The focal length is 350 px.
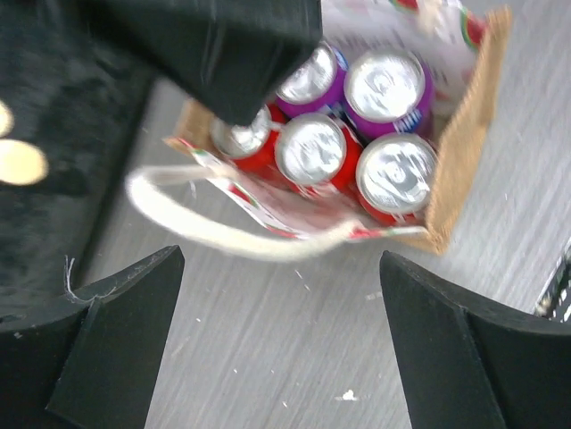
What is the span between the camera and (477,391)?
0.247 feet

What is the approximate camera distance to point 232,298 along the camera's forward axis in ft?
1.312

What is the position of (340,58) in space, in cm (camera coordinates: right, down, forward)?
(4.2, -12.2, 26.9)

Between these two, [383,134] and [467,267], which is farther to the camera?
[467,267]

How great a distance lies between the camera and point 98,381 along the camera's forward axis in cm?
8.3

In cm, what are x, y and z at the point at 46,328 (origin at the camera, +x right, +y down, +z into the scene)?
(-4.5, 2.1, 6.5)

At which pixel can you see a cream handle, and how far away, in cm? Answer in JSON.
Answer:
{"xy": [205, 228], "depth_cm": 13.3}

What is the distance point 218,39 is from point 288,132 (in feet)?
0.561

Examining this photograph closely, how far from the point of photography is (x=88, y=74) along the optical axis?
363 mm

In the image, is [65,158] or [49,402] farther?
[65,158]

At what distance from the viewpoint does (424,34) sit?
0.795ft

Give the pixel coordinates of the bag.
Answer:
(464, 134)

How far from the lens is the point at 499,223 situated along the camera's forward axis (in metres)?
0.308

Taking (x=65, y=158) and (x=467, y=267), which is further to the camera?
(x=65, y=158)

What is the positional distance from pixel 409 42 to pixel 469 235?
0.175 meters

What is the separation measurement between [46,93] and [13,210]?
118 millimetres

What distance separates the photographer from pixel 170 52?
107 millimetres

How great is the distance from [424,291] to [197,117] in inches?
8.83

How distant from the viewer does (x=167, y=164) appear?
1.508ft
